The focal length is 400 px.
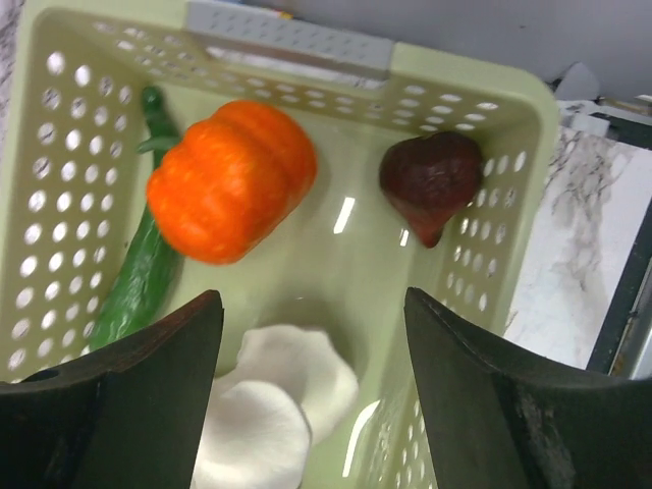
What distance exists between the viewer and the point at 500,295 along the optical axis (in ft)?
0.504

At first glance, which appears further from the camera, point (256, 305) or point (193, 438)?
point (256, 305)

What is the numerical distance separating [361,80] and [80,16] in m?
0.113

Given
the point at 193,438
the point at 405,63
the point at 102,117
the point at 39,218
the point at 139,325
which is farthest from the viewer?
the point at 139,325

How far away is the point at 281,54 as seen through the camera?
0.503ft

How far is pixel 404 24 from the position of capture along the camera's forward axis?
245 millimetres

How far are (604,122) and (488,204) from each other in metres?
0.122

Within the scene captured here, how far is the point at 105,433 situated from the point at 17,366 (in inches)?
6.14

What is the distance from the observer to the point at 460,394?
87 millimetres

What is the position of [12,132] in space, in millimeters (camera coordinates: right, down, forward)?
(-127, -46, 158)

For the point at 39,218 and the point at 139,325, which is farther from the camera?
the point at 139,325

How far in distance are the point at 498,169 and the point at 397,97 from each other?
0.055m

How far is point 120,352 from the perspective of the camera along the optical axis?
3.47 inches

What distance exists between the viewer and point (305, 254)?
23.7 cm

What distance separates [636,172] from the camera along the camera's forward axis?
0.222m

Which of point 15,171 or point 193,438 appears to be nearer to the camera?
point 193,438

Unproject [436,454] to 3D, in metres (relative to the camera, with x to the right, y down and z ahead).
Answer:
(0.030, 0.057, 0.109)

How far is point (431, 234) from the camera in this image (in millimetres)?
209

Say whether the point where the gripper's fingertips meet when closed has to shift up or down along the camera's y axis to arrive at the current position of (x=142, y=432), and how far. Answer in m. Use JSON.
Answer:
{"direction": "down", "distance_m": 0.020}

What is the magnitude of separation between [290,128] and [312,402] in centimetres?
14.4

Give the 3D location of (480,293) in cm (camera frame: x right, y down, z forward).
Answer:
(6.5, 2.0, 17.0)

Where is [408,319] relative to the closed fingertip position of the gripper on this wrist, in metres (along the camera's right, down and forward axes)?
(0.035, 0.007, -0.004)

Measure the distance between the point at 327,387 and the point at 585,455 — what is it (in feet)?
0.590

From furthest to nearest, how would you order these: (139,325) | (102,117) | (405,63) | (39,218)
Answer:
(139,325) → (102,117) → (39,218) → (405,63)

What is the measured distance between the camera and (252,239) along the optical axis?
17.6cm

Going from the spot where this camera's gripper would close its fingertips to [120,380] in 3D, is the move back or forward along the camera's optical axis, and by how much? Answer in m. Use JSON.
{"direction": "back", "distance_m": 0.073}

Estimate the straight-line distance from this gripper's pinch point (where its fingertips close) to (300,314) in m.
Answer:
0.094
